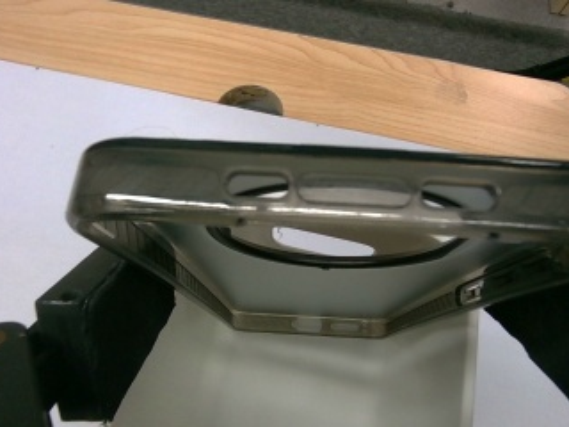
Depth of point x=555, y=333 from the viewer? Tell me briefly.
Answer:
Along the camera's viewing axis, point x=555, y=333 is 76 millimetres out.
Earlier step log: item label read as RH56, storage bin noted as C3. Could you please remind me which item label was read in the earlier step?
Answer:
RH56
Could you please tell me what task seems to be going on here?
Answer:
A gripper seems to be handling a translucent phone case.
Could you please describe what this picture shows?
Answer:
A smoky translucent phone case is seen end-on in front of the camera, with dark gripper parts at the sides, a white surface beneath and a strip of light wood behind.
closest to cam between the point located at x=301, y=385 and the smoky translucent phone case located at x=363, y=209? Answer in a sentence.
Answer:
Out of the point located at x=301, y=385 and the smoky translucent phone case located at x=363, y=209, closest to the camera is the smoky translucent phone case.
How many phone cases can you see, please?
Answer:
Just one.
